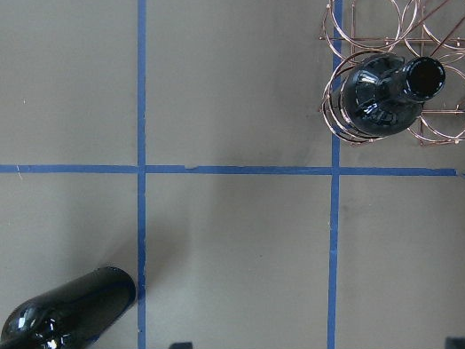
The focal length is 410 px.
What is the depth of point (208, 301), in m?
0.53
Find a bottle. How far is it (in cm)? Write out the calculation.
Pixel: (377, 103)
Endpoints: (356, 66), (417, 116)
Span in pixels = sqrt((417 - 356)^2 + (116 - 66)^2) = 79 px
Real span: about 6.8 cm
Depth = focal length * real span / span in pixels = 410 * 6.8 / 79 = 35.3 cm
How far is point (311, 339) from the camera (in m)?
0.53
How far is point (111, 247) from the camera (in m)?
0.52
